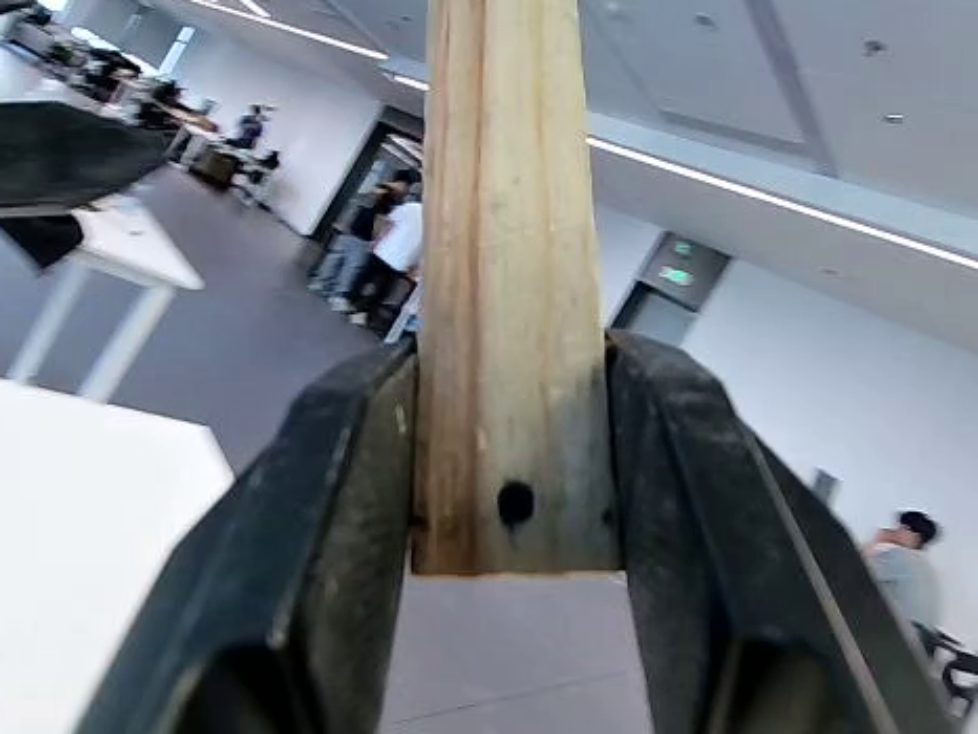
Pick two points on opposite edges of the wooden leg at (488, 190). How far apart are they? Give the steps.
Actual size ~ 2.7 cm
Endpoints: (424, 190), (592, 190)
Size in the image = 592 - 424 = 168 px
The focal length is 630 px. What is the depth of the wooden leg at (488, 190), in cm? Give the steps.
Distance = focal length * actual size / size in the image = 630 * 2.7 / 168 = 10.1 cm
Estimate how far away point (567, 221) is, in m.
0.10
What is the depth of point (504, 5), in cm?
11.0
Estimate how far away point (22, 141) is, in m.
0.16
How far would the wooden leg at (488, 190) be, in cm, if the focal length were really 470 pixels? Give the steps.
Distance = focal length * actual size / size in the image = 470 * 2.7 / 168 = 7.6 cm
